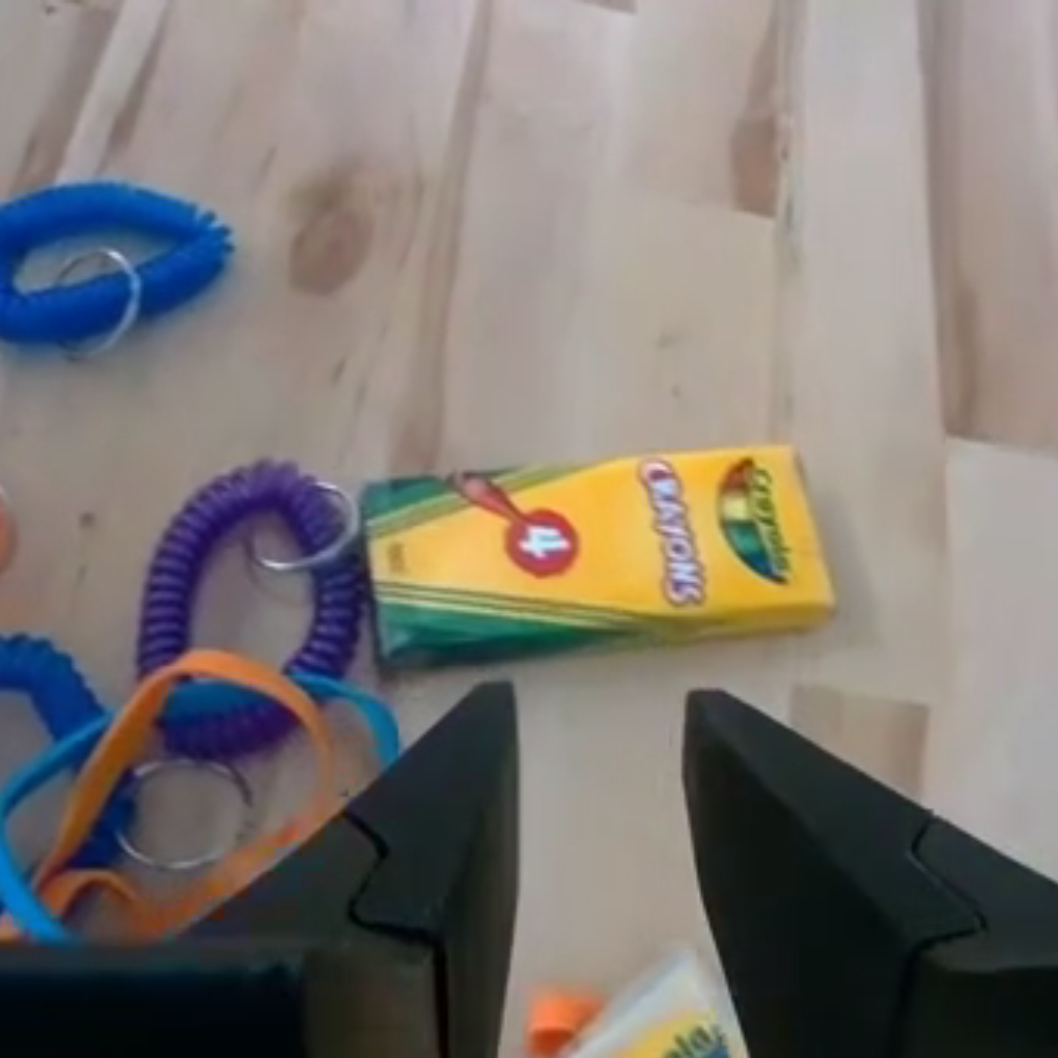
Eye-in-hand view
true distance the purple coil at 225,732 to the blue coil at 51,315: 9.9 centimetres
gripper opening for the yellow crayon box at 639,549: 3.9 centimetres
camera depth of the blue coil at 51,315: 21.3 centimetres
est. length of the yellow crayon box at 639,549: 9.6 centimetres
